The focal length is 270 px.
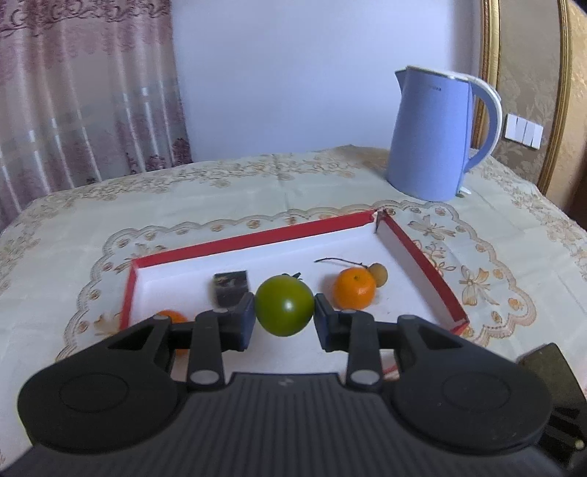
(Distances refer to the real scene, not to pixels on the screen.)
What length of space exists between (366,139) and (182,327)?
1153 mm

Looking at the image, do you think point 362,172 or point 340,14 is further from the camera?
point 340,14

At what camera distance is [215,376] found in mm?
60

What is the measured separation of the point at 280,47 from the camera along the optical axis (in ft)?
2.93

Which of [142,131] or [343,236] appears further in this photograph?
[142,131]

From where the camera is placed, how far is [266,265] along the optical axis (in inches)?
12.22

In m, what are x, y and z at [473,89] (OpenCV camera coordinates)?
(0.307, -0.233, 0.323)

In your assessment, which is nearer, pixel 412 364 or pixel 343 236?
pixel 412 364

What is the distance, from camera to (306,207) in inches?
16.41

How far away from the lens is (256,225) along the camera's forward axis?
1.252ft

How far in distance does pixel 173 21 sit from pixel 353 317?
1.32 metres

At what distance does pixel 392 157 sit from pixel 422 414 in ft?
1.59

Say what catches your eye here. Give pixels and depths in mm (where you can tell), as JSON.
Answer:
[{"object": "small brown longan", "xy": [378, 273], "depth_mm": 271}, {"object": "green tomato", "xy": [284, 305], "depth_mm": 132}, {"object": "large orange", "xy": [354, 288], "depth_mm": 245}, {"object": "red-walled white tray", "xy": [253, 239], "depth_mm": 312}, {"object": "small orange", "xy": [172, 316]}]

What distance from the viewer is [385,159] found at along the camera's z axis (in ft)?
1.86

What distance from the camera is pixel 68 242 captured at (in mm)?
358

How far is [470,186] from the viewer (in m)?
0.48

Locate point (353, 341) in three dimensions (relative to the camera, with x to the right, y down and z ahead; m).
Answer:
(0.021, 0.034, 0.079)

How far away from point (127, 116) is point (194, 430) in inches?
45.97
